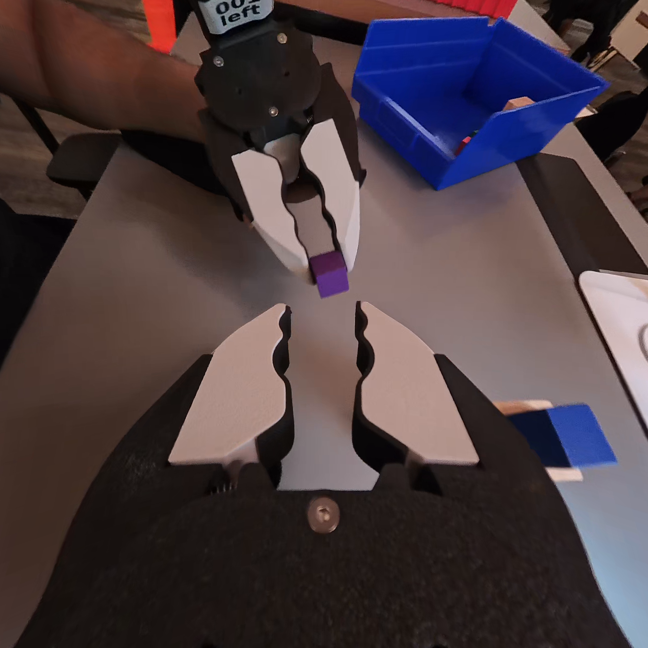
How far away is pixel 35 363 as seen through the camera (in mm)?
199

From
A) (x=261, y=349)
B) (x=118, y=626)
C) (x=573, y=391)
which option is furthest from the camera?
(x=573, y=391)

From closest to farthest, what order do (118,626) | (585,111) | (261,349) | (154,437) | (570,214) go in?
(118,626)
(154,437)
(261,349)
(570,214)
(585,111)

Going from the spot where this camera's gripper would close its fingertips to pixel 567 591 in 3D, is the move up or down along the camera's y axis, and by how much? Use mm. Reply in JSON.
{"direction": "down", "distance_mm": 51}

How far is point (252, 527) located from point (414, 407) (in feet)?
0.157

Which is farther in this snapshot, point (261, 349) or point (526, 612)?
point (261, 349)

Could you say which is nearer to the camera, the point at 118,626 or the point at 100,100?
the point at 118,626

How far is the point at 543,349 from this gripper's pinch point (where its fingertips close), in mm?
272

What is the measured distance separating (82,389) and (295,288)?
18.2 cm

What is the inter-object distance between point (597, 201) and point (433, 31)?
362 mm

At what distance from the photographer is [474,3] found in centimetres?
55.5

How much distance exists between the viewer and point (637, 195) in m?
1.579

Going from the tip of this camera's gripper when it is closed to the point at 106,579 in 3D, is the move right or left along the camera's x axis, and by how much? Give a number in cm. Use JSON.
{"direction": "left", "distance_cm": 3.3}

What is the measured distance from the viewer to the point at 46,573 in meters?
0.153

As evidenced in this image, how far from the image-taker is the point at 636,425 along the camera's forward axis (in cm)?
26.1

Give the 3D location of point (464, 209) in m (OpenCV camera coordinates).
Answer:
(0.190, -0.154, 0.367)

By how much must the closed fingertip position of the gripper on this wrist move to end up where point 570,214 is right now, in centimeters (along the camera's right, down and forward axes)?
(36.7, -15.4, 26.0)

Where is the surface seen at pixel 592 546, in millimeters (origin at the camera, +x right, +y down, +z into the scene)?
(204, 169, 207)

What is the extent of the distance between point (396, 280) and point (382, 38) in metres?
0.340

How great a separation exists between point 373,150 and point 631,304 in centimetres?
38.5

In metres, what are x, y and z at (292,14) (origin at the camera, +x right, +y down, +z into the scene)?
(-0.062, -0.604, 0.530)

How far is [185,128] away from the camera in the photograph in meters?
0.286

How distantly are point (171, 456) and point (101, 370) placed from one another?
193 mm

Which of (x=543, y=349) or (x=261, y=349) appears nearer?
(x=261, y=349)

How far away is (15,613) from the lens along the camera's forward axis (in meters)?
0.144

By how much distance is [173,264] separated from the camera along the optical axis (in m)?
0.255

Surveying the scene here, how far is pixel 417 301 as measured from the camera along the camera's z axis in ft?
0.933
